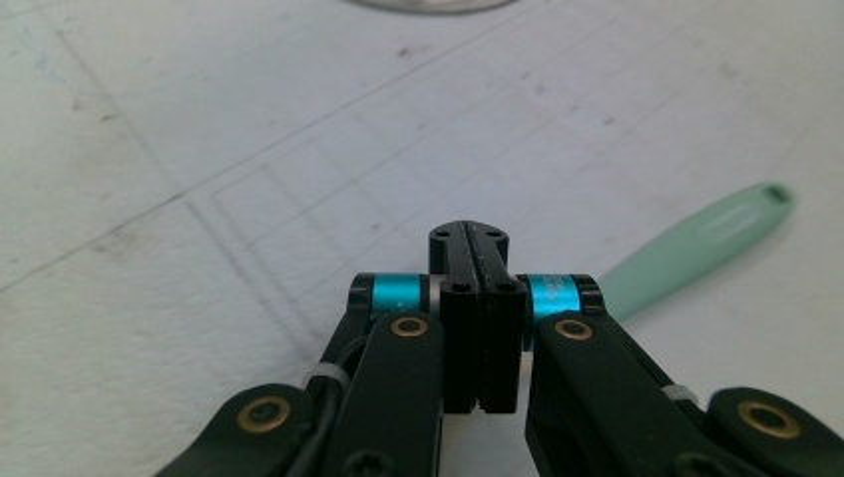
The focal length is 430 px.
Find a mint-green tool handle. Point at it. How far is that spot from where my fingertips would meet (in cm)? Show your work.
Where the fingertips would meet: pixel (459, 267), depth ≈ 11.4 cm
Mint-green tool handle: pixel (711, 237), depth ≈ 14.5 cm
Ahead = object depth - fingertip depth = 14.5 - 11.4 = 3.1 cm
Right of the fingertips ≈ 8.8 cm
Down from the fingertips ≈ -0.8 cm
Distance = √(ahead² + right² + down²) = √(3.1² + 8.8² + (-0.8)²) = 9.4 cm
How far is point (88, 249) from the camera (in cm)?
12.5
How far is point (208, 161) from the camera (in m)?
0.145
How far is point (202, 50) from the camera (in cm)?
17.5
